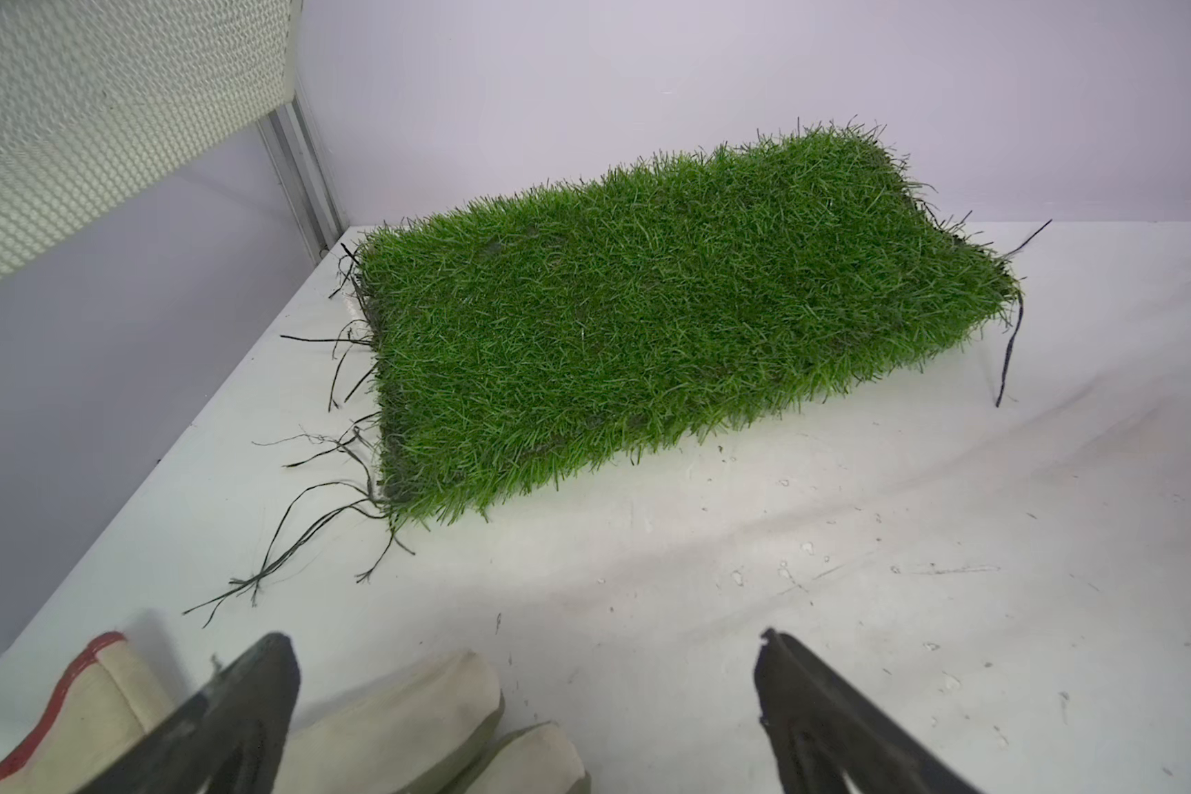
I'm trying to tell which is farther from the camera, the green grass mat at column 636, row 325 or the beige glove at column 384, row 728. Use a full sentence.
Between the green grass mat at column 636, row 325 and the beige glove at column 384, row 728, the object deeper in the scene is the green grass mat.
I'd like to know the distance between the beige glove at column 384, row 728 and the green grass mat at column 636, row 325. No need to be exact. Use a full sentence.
The distance separating the beige glove at column 384, row 728 and the green grass mat at column 636, row 325 is roughly 20 centimeters.
